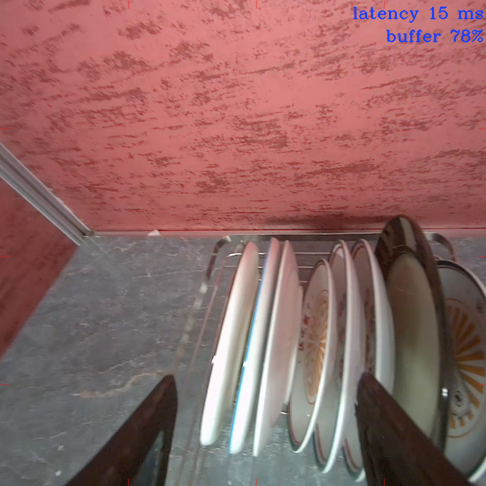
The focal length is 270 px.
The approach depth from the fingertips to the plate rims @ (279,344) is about 3.6 inches.
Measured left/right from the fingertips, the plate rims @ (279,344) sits 0.6 inches to the right.
